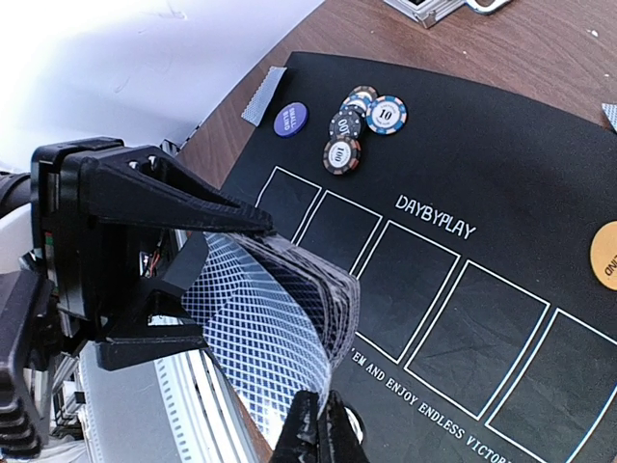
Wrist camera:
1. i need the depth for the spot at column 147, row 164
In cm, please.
I'd say 13.0cm.
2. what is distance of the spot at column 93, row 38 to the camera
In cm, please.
Approximately 38.2cm.
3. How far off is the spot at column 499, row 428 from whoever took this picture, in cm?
The camera is 17.2cm from the spot at column 499, row 428.
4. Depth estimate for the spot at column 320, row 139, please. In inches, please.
Depth: 13.5in.
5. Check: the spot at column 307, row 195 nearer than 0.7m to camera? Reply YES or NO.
YES
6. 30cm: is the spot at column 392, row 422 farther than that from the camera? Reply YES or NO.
NO
